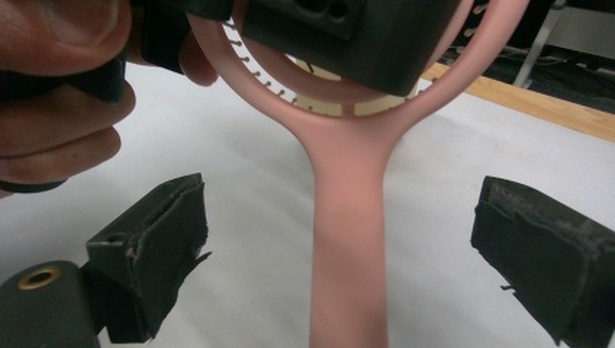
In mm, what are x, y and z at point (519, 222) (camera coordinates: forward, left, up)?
(74, -50, -12)

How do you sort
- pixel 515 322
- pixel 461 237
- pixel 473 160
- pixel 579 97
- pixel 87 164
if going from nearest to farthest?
pixel 87 164 < pixel 515 322 < pixel 461 237 < pixel 473 160 < pixel 579 97

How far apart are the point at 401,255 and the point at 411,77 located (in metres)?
0.17

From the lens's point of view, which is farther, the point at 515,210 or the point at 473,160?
the point at 473,160

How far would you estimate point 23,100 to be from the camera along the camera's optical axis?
0.348 feet

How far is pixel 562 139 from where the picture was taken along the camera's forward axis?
11.78 inches

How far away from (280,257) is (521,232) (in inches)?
6.41

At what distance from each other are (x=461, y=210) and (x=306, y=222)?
0.12m

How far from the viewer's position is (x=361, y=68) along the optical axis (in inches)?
2.44

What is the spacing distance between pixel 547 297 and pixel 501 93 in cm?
40.5

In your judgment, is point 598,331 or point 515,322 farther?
point 515,322

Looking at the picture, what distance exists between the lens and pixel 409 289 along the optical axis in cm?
19.7

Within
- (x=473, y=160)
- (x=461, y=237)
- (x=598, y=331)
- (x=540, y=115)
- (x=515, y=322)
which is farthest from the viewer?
(x=540, y=115)

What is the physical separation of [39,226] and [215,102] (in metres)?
0.20

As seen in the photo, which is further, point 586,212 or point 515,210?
point 586,212

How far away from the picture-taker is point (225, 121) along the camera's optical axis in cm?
33.0

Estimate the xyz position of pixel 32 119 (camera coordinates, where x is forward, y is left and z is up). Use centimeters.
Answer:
(10.7, 9.3, 1.8)

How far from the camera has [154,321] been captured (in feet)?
0.22

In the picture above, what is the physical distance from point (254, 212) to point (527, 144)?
0.26 metres

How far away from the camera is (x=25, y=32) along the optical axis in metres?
0.07

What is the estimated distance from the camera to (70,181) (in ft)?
0.89

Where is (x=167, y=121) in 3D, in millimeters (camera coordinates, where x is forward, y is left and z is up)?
(332, 147, 56)

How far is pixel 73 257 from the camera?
0.22 meters
